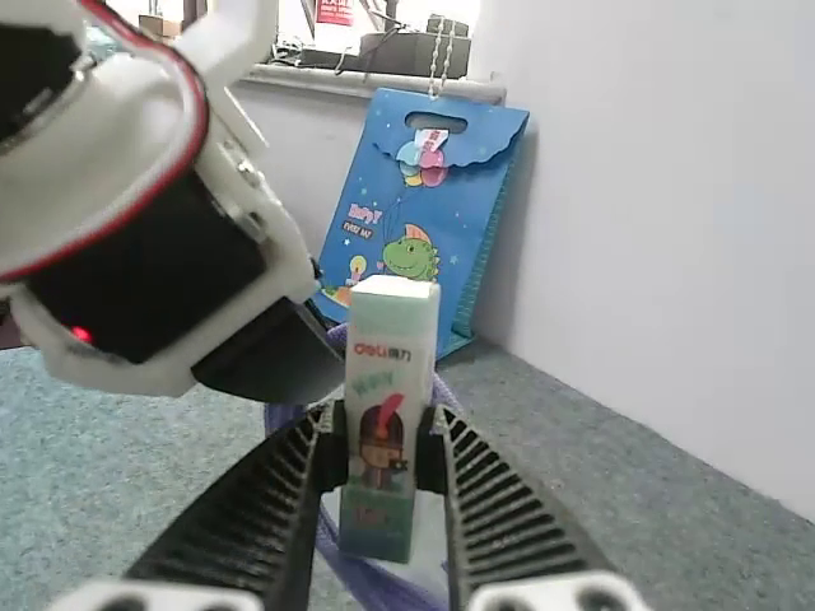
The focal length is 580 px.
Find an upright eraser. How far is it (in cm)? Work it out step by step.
Pixel: (390, 345)
Opposite edges: (345, 415), (420, 421)
Span in the image = √((420 − 345)² + (421 − 415)²) = 75 px
True span ≈ 1.6 cm
Distance from the camera = focal length × true span ÷ span in the image = 580 × 1.6 ÷ 75 = 12.4 cm
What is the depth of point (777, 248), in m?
0.426
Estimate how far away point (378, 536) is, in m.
0.129
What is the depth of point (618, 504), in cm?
39.3
